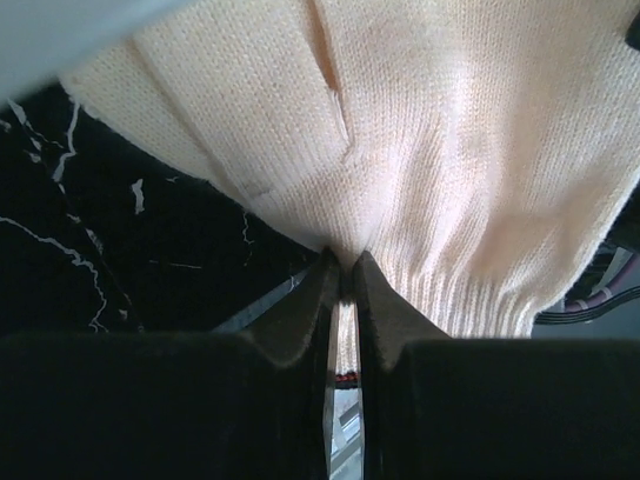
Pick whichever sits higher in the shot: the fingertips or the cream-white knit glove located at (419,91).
The cream-white knit glove located at (419,91)

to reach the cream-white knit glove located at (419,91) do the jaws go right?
Yes

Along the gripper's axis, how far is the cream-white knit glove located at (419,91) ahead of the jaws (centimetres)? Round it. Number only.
2

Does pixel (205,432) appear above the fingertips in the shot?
No

